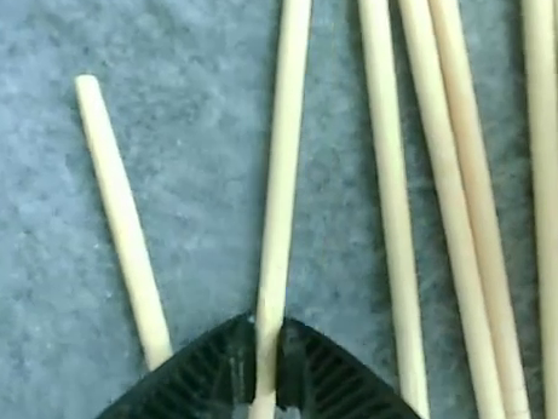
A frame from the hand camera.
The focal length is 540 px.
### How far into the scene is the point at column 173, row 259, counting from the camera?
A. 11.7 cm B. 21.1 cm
A.

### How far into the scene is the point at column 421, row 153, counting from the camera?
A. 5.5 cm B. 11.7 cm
B.

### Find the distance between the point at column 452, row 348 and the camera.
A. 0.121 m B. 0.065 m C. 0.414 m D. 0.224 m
A.

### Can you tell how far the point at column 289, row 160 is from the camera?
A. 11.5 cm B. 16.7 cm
A.

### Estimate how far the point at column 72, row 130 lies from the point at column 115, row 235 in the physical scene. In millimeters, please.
23 mm

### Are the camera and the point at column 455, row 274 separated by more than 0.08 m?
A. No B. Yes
B.

